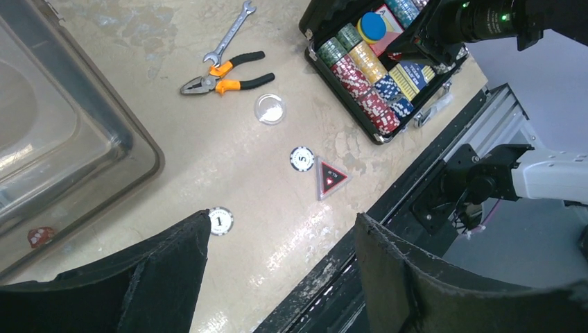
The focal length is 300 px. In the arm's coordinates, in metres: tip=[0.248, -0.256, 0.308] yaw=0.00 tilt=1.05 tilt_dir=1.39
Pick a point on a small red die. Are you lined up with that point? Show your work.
Small red die: at (41, 234)
Going straight down, the gripper lands at: (225, 221)
Offset right in the image ~ -0.156 m
Offset up in the image ~ -0.014 m
Image right, in the arm's axes = (cos(yaw), sin(yaw)) = (cos(0.00), sin(0.00)) = (1.000, 0.000)
Image up, in the arm's axes = (-sin(yaw), cos(yaw)) = (0.000, 1.000)
Move = offset right * image right + offset up * image up = -0.156 * (1.000, 0.000) + (-0.014) * (0.000, 1.000) = (-0.156, -0.014) m
Target = tip + move = (0.248, -0.256) + (-0.156, -0.014) = (0.092, -0.270) m
Distance to move = sqrt((-0.156)**2 + (-0.014)**2) = 0.157 m
Lined up (within 0.02 m)? 0.157 >= 0.02, so no
